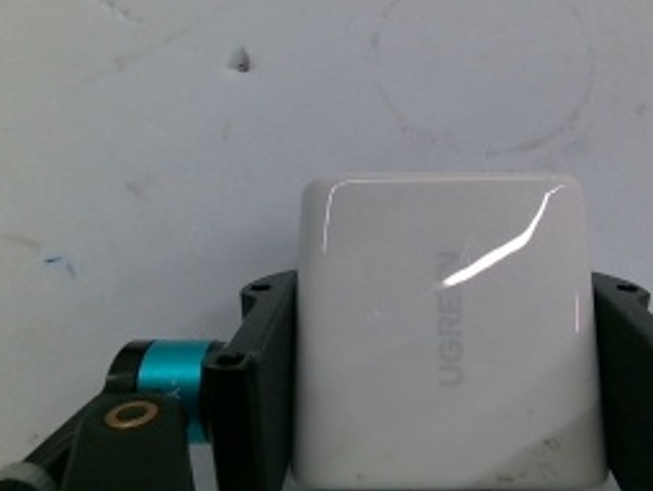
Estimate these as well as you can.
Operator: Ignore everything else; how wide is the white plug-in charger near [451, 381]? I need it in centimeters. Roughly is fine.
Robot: 4 cm
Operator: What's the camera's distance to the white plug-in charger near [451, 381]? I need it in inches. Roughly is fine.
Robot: 3 in
